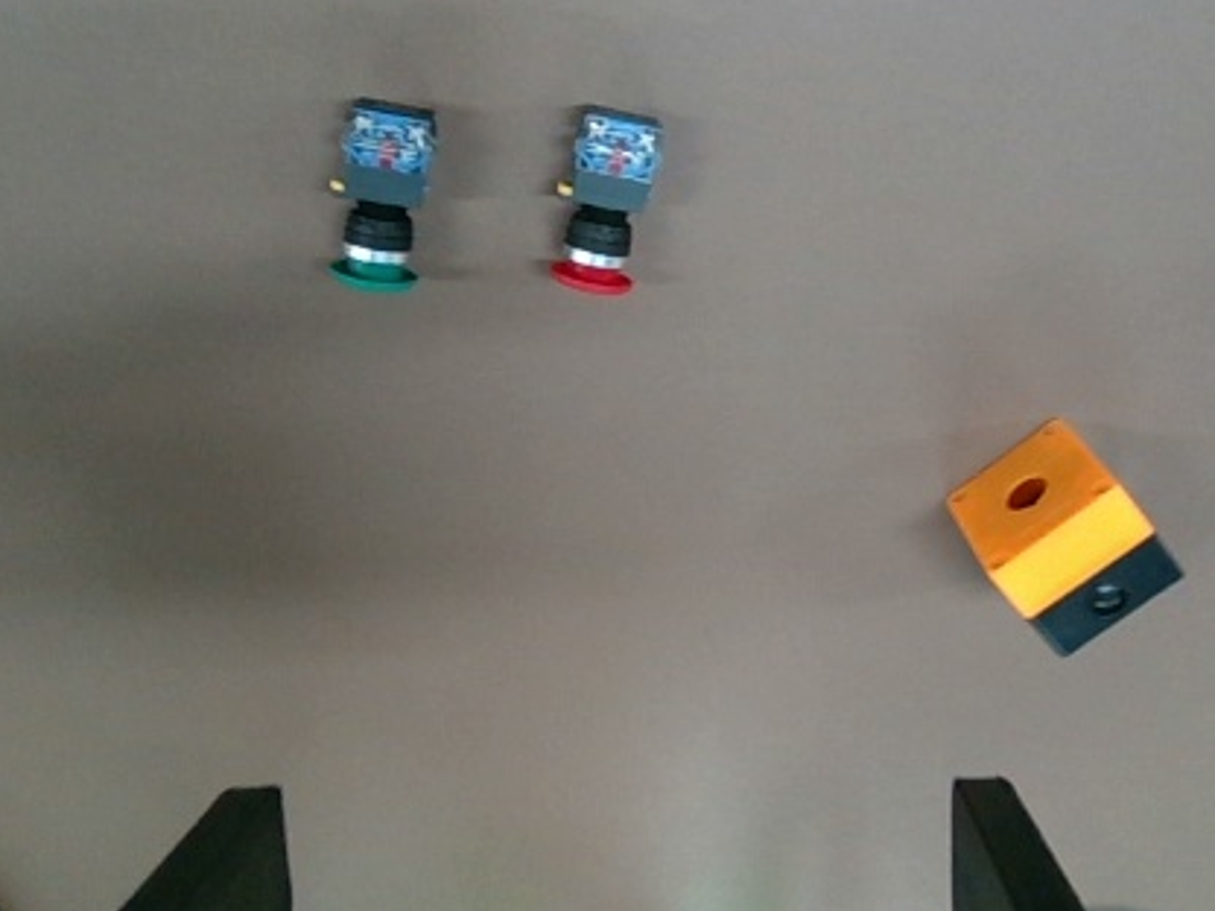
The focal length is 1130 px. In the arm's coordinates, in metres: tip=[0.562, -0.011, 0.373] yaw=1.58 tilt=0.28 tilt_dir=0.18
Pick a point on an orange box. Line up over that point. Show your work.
Orange box: at (1058, 532)
Where the gripper would land: (620, 215)
Error right in the image: about 0.194 m
Error up in the image: about -0.140 m
Image right, in the arm's axes = (cos(yaw), sin(yaw)) = (cos(1.58), sin(1.58)) = (-0.009, 1.000)
Image up, in the arm's axes = (-sin(yaw), cos(yaw)) = (-1.000, -0.009)
Move = error right * image right + error up * image up = 0.194 * (-0.009, 1.000) + (-0.140) * (-1.000, -0.009) = (0.138, 0.195) m
New position = tip + move = (0.562, -0.011) + (0.138, 0.195) = (0.700, 0.184) m
Distance to move = sqrt(0.138^2 + 0.195^2) = 0.239 m
Lined up already (within 0.02 m)? 0.239 >= 0.02, so no
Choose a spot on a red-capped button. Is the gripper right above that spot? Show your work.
Red-capped button: at (606, 197)
Where the gripper would land: (620, 215)
Error right in the image: about -0.006 m
Error up in the image: about 0.010 m
Image right, in the arm's axes = (cos(yaw), sin(yaw)) = (cos(1.58), sin(1.58)) = (-0.009, 1.000)
Image up, in the arm's axes = (-sin(yaw), cos(yaw)) = (-1.000, -0.009)
Move = error right * image right + error up * image up = -0.006 * (-0.009, 1.000) + 0.010 * (-1.000, -0.009) = (-0.010, -0.006) m
New position = tip + move = (0.562, -0.011) + (-0.010, -0.006) = (0.552, -0.017) m
Distance to move = sqrt((-0.010)^2 + (-0.006)^2) = 0.012 m
Lined up (within 0.02 m)? 0.012 < 0.02, so yes
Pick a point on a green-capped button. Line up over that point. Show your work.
Green-capped button: at (381, 188)
Where the gripper would land: (620, 215)
Error right in the image: about -0.100 m
Error up in the image: about 0.017 m
Image right, in the arm's axes = (cos(yaw), sin(yaw)) = (cos(1.58), sin(1.58)) = (-0.009, 1.000)
Image up, in the arm's axes = (-sin(yaw), cos(yaw)) = (-1.000, -0.009)
Move = error right * image right + error up * image up = -0.100 * (-0.009, 1.000) + 0.017 * (-1.000, -0.009) = (-0.016, -0.100) m
New position = tip + move = (0.562, -0.011) + (-0.016, -0.100) = (0.546, -0.111) m
Distance to move = sqrt((-0.016)^2 + (-0.100)^2) = 0.101 m
Lined up already (within 0.02 m)? 0.101 >= 0.02, so no
